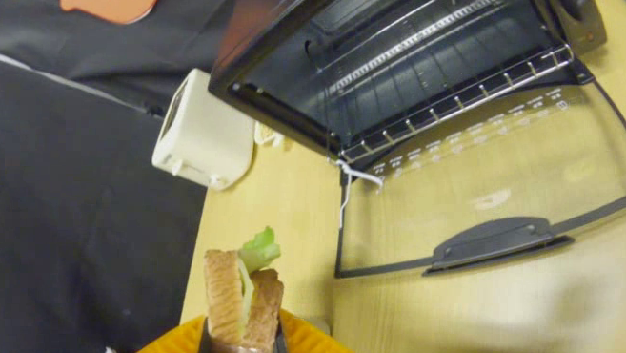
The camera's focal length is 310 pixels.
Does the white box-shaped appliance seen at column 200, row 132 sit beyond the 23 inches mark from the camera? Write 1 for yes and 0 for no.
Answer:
0
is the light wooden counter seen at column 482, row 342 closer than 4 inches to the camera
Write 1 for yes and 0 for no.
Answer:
0
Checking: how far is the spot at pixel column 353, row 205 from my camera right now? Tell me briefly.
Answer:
Looks like 13.3 inches.
